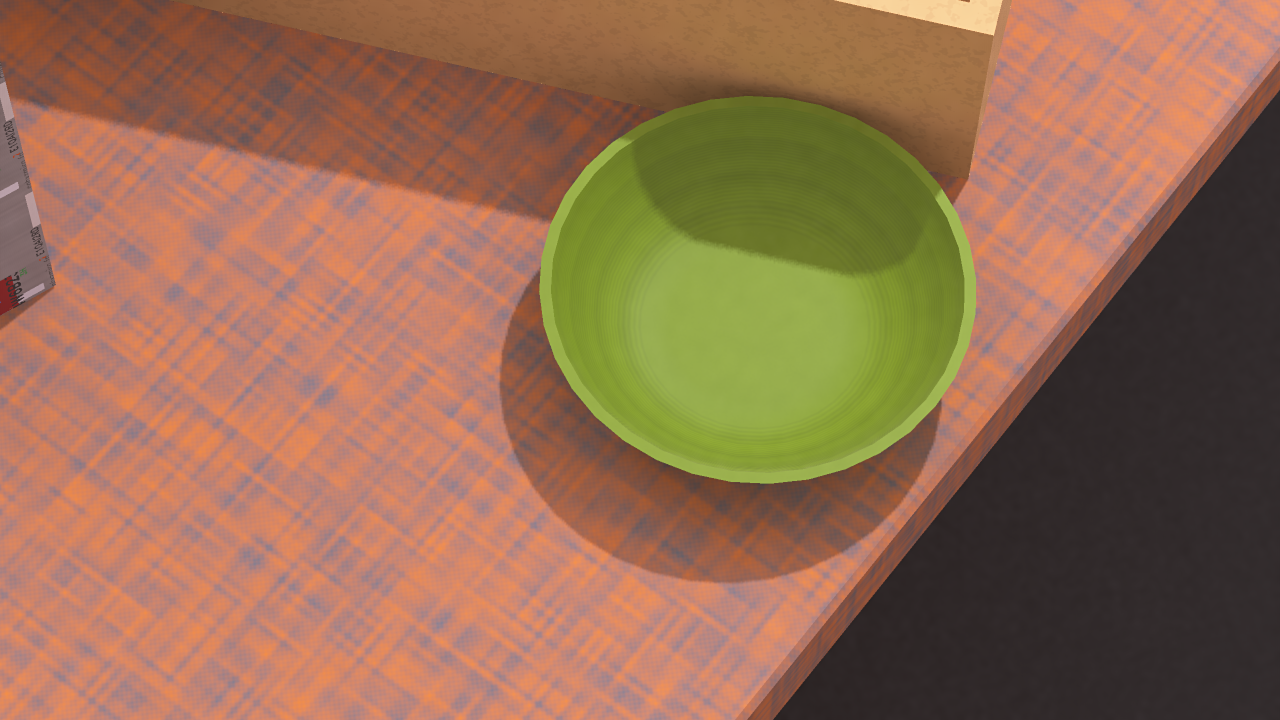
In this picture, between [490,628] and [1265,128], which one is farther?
[1265,128]

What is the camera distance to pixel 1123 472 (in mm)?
1893

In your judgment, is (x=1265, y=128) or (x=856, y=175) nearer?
(x=856, y=175)

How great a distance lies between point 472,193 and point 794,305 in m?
0.093

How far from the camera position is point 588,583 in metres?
1.036

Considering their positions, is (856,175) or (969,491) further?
(969,491)

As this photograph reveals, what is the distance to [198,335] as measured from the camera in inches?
41.98

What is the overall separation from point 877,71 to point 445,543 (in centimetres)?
16.7

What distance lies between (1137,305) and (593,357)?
919 millimetres

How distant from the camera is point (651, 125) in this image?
1.066m

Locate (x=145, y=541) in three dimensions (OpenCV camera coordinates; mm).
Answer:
(-127, 47, 1039)

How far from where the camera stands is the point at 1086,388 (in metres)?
1.912

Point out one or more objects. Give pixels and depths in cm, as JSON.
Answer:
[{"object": "bowl", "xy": [757, 289], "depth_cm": 107.0}]

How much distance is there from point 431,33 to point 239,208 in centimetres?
7.1

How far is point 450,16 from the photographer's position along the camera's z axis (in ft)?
3.551

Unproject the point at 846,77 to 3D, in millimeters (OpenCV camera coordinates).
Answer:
(54, -74, 1059)

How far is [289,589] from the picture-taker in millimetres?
1034

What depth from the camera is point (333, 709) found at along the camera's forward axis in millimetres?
1019
